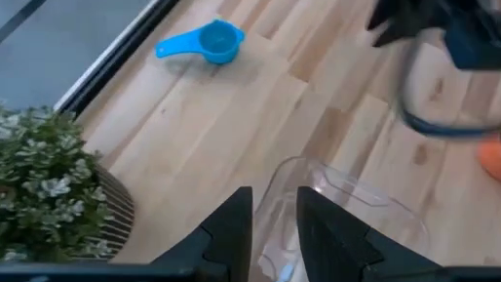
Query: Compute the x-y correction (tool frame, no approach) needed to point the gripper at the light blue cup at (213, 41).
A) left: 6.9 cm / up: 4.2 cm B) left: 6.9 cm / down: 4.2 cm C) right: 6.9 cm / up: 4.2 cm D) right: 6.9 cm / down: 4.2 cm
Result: A
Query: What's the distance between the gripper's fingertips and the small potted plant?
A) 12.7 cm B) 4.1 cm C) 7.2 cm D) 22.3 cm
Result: D
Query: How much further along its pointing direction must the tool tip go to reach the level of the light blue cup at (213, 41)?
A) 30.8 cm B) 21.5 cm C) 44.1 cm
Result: C
